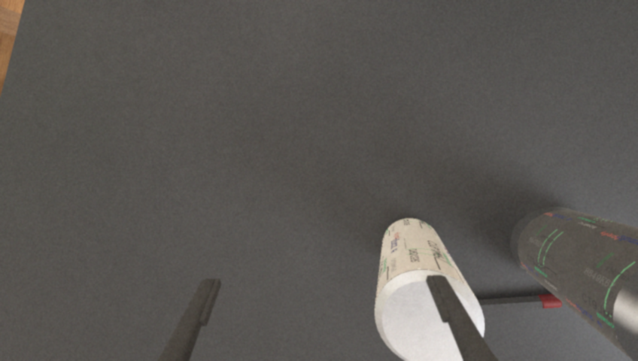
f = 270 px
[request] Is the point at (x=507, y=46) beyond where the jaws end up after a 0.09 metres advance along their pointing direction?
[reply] yes
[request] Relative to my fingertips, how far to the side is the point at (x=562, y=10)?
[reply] right 0.197 metres
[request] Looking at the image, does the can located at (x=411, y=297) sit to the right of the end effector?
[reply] yes
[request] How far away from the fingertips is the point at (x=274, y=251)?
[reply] 0.187 metres
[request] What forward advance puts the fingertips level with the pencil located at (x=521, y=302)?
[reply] 0.057 metres
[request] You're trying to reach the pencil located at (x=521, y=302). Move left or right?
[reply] right
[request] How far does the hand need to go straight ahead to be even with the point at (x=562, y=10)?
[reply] 0.175 metres
